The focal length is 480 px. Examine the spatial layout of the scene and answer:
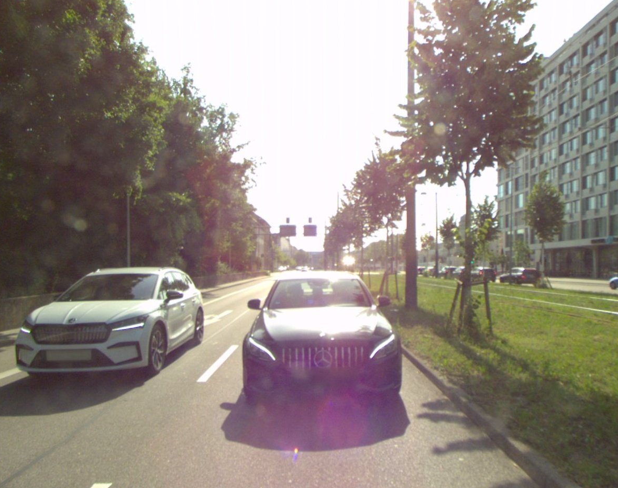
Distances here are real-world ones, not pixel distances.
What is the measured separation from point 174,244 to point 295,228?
40.5m

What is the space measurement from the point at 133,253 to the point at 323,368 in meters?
19.8

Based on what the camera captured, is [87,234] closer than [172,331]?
No

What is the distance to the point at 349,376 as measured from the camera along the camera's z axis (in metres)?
4.84

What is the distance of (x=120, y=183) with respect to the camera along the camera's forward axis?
1568 cm

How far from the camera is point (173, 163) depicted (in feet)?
83.3

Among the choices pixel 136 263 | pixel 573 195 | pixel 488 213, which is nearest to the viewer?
pixel 136 263

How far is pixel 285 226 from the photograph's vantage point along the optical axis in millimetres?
64897

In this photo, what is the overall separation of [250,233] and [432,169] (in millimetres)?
53512

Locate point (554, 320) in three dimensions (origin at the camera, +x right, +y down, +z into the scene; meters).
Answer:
(6.55, 2.04, 12.49)

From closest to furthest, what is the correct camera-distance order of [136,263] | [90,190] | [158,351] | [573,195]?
1. [158,351]
2. [90,190]
3. [136,263]
4. [573,195]

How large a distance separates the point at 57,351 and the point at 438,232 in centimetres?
4668

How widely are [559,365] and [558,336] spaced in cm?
316

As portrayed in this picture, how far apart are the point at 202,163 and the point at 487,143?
21640 mm

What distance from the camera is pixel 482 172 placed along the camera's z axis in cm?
893

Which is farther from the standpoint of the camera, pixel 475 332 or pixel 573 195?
pixel 573 195

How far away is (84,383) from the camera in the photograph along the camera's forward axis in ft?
23.0

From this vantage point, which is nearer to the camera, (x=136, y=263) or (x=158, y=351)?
(x=158, y=351)

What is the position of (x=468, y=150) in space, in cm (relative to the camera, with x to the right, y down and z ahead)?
(290, -168, 870)

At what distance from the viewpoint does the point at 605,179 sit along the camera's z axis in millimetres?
56770

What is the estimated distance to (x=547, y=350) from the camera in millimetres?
8561

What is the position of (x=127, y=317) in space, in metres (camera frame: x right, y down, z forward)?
(-2.56, 1.05, 6.73)

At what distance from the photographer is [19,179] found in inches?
855
